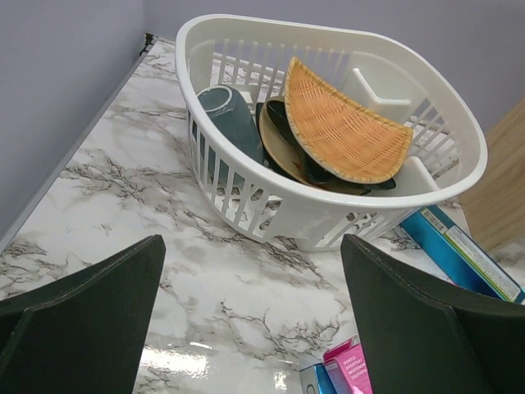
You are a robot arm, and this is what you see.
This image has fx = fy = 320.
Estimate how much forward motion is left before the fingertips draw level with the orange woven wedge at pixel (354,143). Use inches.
12.1 in
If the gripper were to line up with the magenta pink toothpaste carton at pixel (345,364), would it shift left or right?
Right
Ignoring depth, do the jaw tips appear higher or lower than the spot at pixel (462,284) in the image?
Higher
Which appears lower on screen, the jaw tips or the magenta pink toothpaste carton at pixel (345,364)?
The magenta pink toothpaste carton at pixel (345,364)
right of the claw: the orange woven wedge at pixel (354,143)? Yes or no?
Yes
